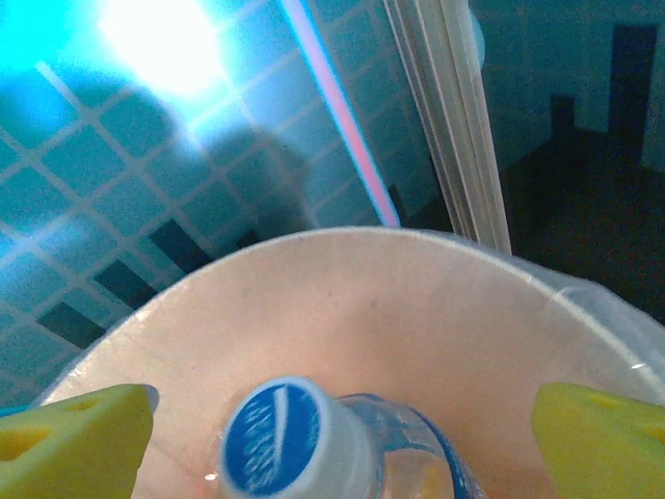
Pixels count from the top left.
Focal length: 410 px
1. Where along the depth axis is the surface at column 528, row 122, counting from the camera, in centimeters? Return JSON.
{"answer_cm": 28.6}
2. So how far is the surface at column 317, row 136 from the surface at column 264, row 98, in centimeters? Return JSON.
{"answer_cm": 4.8}
3. I want to know how far the surface at column 88, row 457 is from the camera. I need it in centimeters. Return JSON.
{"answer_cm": 7.2}
4. I need to know which is nearer the camera, the surface at column 230, row 272 or the surface at column 466, row 50. Return JSON.
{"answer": "surface at column 230, row 272"}
5. In the actual world, the surface at column 528, row 122 is how far from the surface at column 230, row 272, in centimeters? Return JSON.
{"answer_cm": 23.0}
6. How far from the surface at column 466, row 50 is the surface at column 344, row 64, in centimeters? Return JSON.
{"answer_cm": 8.3}
7. How far does the camera sit from the surface at column 317, row 136, in centimeters? Return JSON.
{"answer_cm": 29.1}
8. The surface at column 264, row 98 — depth, in centimeters? Return JSON.
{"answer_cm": 26.0}
